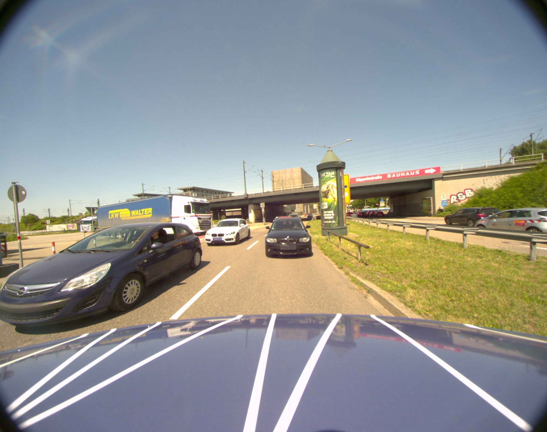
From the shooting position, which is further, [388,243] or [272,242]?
[388,243]

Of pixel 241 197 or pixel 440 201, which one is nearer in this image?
pixel 440 201

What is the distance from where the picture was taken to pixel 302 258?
6.82 meters

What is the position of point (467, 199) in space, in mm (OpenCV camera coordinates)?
(28505, -2720, 28452)

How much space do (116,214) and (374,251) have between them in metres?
26.8

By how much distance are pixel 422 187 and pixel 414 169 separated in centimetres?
366

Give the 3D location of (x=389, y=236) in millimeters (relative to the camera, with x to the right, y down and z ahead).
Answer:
(6766, 1064, 11346)

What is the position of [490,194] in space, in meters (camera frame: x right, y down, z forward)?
(28.10, -3.12, 24.96)

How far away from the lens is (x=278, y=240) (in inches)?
264

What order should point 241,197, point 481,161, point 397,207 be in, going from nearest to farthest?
point 481,161 < point 241,197 < point 397,207

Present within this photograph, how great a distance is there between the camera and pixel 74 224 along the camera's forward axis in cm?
7467

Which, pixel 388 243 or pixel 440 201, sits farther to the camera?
pixel 440 201

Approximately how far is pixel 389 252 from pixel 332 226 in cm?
406

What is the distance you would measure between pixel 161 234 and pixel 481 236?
10090 millimetres

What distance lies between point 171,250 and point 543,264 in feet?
31.6

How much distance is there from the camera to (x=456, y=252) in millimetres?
7049

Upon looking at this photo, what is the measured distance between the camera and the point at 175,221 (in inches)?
717

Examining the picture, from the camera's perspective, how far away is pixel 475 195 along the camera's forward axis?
26311 mm

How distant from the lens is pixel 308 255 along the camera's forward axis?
21.9ft

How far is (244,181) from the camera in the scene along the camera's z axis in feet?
150

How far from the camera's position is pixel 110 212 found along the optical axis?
2282 centimetres

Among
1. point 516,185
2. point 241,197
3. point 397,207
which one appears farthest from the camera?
point 397,207

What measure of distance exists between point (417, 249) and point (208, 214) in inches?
648
